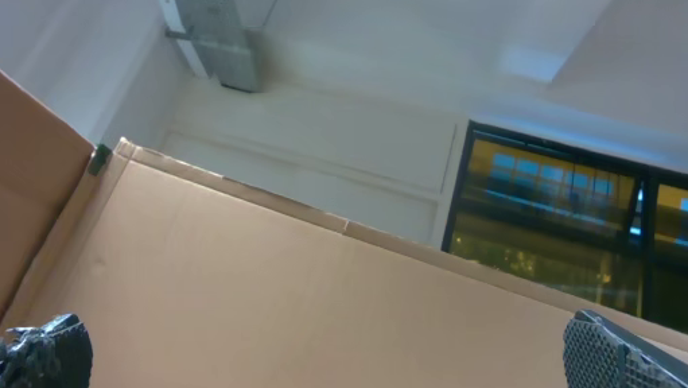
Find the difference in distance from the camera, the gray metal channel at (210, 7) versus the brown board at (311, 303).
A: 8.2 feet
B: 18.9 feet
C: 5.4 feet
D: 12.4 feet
C
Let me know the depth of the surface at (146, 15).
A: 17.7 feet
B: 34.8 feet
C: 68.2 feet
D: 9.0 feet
D
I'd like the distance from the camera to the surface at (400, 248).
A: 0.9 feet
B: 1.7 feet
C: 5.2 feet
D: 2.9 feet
D
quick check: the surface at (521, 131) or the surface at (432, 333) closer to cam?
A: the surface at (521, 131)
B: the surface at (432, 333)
B
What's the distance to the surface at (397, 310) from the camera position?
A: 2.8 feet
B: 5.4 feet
A
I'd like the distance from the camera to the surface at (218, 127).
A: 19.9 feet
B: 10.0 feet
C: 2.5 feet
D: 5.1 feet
B
